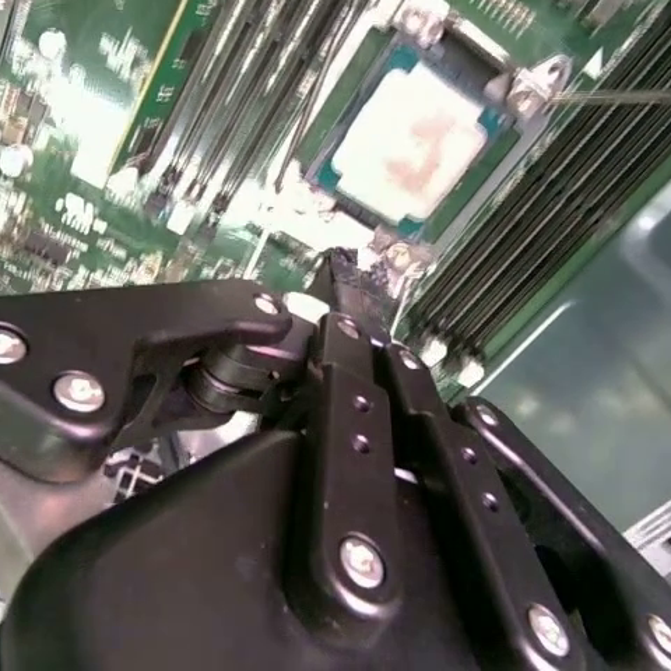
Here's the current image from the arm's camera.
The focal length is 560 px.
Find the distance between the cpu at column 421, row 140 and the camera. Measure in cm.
approximately 19.2 centimetres
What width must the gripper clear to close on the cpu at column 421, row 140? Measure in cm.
approximately 4.3 centimetres
